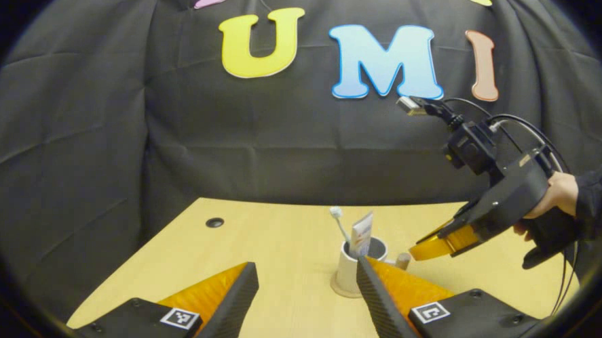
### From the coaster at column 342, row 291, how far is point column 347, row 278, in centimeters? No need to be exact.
Looks like 4 centimeters.

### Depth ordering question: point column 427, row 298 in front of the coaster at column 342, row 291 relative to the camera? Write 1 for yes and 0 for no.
1

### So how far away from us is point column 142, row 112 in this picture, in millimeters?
I'd say 807 millimeters.

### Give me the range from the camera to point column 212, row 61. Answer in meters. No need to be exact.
0.72 meters, roughly.

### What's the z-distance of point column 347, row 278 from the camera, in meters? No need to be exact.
I'd say 0.35 meters.

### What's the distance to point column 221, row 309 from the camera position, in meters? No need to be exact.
0.08 meters, roughly.

